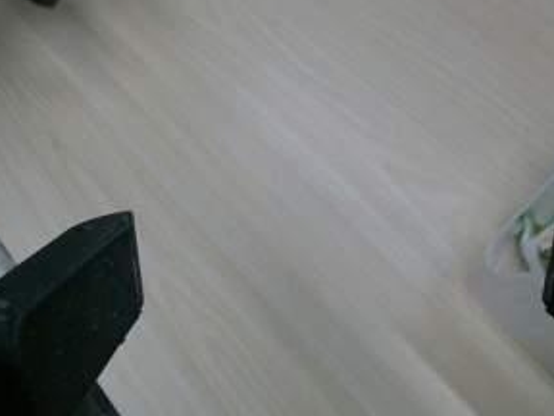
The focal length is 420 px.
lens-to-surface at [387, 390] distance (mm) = 255
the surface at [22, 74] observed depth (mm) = 352
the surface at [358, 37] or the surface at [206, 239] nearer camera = surface at [206, 239]
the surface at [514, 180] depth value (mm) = 309
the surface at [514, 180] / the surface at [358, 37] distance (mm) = 180
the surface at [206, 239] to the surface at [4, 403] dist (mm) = 236
